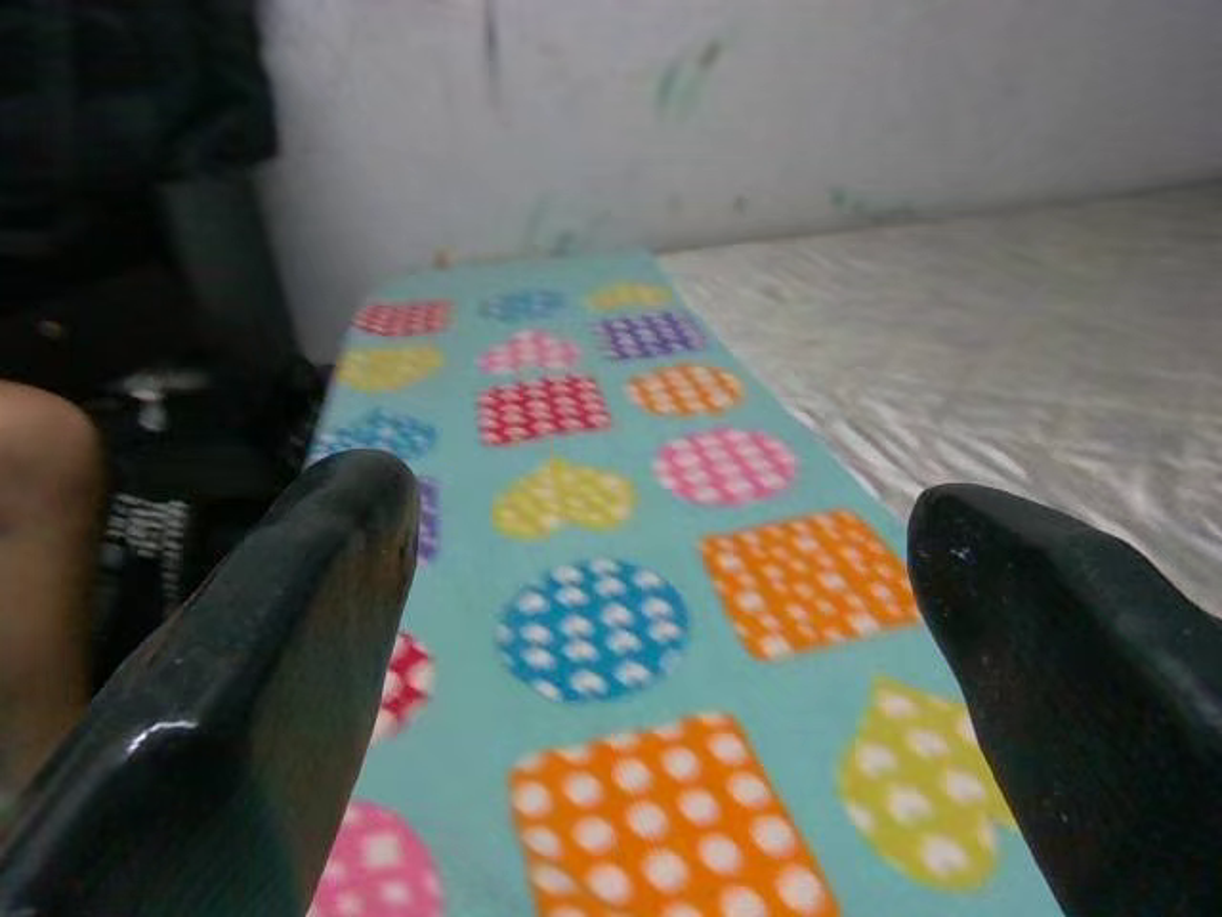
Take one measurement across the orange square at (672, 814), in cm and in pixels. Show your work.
True size ≈ 14.2 cm
Edges: (514, 814), (787, 814)
Size in the image = 787 - 514 = 273 px
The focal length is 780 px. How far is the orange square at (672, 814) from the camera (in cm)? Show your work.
Depth = focal length × true size / size in the image = 780 × 14.2 / 273 = 40.6 cm
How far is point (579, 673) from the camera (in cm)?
50.1
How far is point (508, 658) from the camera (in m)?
0.52
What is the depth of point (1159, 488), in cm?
62.7
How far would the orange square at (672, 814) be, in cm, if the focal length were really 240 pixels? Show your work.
Depth = focal length × true size / size in the image = 240 × 14.2 / 273 = 12.5 cm
